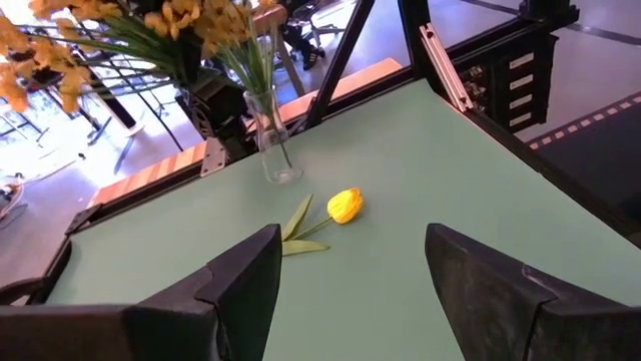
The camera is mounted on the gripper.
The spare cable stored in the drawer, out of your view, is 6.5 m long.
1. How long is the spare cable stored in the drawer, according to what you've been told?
6.5 m
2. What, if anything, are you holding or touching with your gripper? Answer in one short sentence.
I'm not holding anything between my fingers.
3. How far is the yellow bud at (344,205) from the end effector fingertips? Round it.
about 11 inches
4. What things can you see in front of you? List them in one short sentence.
I can see a yellow flower with green leaves, a clear glass vase, more yellow-orange flowers, a green tabletop, a stack of black crates and two dark gripper fingers.
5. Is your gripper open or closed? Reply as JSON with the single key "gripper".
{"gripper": "open"}
